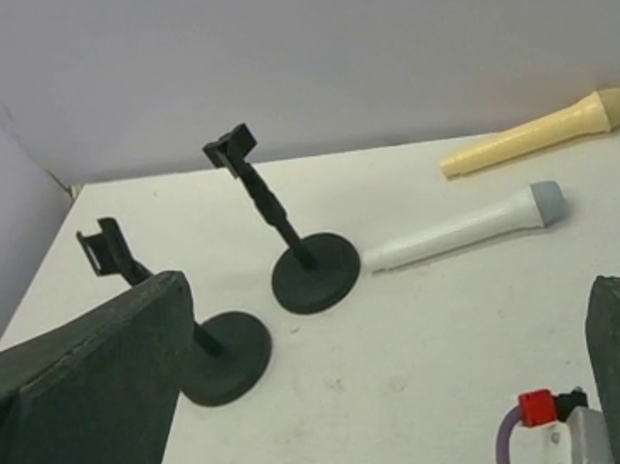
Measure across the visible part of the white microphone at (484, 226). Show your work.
True span ~ 23.2 cm
Opposite edges: (371, 272), (561, 196)
Span in the image = sqrt((561 - 371)**2 + (272 - 196)**2) = 205 px
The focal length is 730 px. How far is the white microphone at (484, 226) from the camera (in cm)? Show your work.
Distance from the camera = focal length * true span / span in the image = 730 * 23.2 / 205 = 82.6 cm
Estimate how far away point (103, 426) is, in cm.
10.4
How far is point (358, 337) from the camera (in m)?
0.797
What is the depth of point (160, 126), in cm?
103.8
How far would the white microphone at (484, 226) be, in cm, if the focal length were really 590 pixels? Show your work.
Distance from the camera = focal length * true span / span in the image = 590 * 23.2 / 205 = 66.8 cm
